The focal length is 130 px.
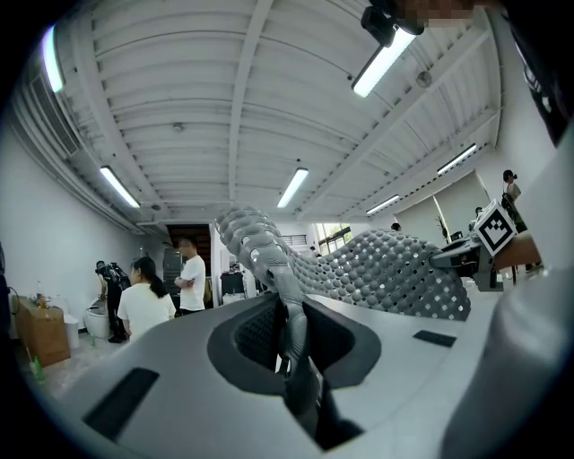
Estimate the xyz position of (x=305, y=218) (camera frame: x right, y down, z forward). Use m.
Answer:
(0.478, -0.310, 4.171)

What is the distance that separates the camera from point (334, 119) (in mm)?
1421

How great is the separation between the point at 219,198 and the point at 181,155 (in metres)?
1.29

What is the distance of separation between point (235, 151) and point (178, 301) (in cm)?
321.3

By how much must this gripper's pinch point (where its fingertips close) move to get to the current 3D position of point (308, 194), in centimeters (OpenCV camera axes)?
(42.6, -85.4, 306.8)

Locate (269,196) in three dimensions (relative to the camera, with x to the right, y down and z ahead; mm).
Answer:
(-471, -726, 3047)

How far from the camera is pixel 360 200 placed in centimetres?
384.0

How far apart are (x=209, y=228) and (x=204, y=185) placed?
5.514 ft

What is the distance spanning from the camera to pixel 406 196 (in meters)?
4.01

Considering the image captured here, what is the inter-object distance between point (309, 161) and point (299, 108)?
0.94 meters

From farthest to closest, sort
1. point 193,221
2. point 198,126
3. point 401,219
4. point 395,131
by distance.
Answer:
1. point 401,219
2. point 193,221
3. point 395,131
4. point 198,126

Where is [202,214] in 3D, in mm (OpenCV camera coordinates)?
(-2173, -337, 3008)

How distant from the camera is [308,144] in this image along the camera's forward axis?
1.80m

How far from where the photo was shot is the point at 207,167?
73.26 inches

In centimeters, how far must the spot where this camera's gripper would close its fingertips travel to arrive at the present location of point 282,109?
182.2

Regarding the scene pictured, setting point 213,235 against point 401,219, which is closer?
point 213,235

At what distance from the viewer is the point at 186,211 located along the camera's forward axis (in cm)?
286.8

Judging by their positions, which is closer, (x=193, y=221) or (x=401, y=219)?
(x=193, y=221)

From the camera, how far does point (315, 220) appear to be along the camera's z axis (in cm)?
431.8

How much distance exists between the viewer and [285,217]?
3975 mm

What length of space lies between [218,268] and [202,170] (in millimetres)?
2594

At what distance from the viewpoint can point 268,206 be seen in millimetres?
3472

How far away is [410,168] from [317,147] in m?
2.51

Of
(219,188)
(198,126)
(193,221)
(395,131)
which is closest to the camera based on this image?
(198,126)

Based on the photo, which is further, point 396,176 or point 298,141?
point 396,176

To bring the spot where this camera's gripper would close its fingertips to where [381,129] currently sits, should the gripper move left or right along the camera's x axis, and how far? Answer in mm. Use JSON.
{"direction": "right", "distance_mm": 1278}
